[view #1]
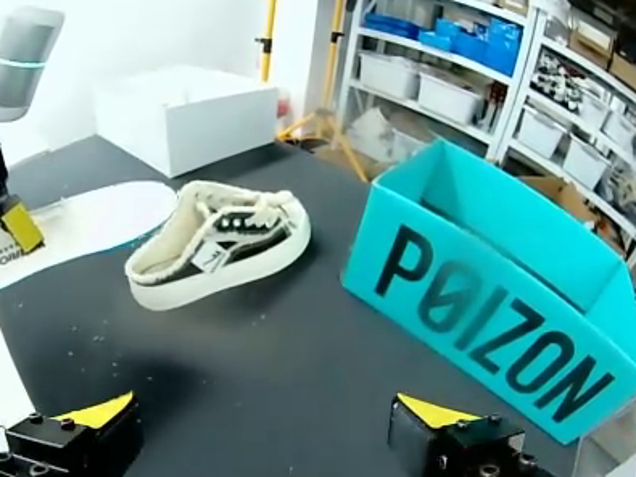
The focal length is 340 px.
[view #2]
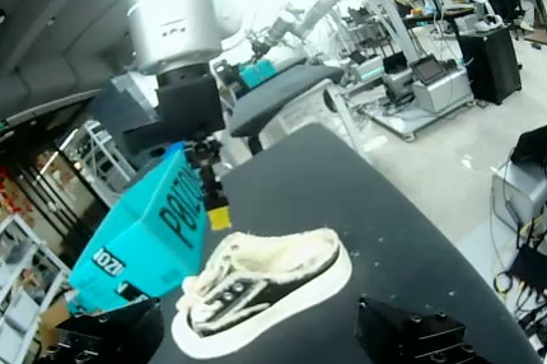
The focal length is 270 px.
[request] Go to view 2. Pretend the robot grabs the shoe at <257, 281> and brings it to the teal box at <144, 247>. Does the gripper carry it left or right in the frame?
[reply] Left
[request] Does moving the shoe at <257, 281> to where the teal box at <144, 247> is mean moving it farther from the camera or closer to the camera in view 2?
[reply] Farther
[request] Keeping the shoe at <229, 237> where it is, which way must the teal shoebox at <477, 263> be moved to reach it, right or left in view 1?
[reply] Left
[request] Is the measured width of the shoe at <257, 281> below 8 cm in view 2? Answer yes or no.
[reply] No
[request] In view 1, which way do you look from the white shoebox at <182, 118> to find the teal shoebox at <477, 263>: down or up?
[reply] Down
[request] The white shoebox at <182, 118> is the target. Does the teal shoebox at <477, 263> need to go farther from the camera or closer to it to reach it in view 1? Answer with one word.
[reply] Farther
